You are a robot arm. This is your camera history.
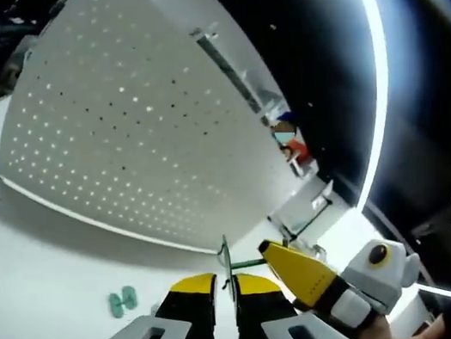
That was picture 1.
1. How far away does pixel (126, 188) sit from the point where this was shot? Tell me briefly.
Pixel (126, 188) sits about 29.1 cm away.
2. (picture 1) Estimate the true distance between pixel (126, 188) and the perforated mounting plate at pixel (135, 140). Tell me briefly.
Roughly 9.3 cm in a straight line.
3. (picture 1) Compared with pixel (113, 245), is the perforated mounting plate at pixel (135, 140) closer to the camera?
Yep.
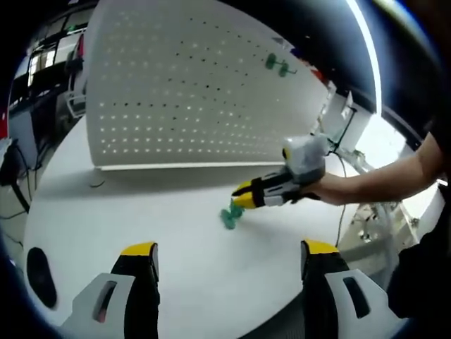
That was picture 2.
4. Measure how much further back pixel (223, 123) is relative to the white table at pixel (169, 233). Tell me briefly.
About 11.9 cm further away.
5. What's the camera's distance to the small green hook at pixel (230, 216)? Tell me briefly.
The camera is 29.4 cm from the small green hook at pixel (230, 216).
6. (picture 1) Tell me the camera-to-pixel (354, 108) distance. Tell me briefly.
About 226.2 cm from the camera.
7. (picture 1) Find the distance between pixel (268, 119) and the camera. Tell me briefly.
Pixel (268, 119) sits about 282.3 cm away.
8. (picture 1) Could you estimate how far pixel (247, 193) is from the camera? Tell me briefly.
About 46.1 cm.
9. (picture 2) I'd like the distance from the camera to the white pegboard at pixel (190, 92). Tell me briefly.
The depth is 25.6 cm.
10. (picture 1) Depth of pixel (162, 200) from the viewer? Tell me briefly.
34.6 cm, roughly.
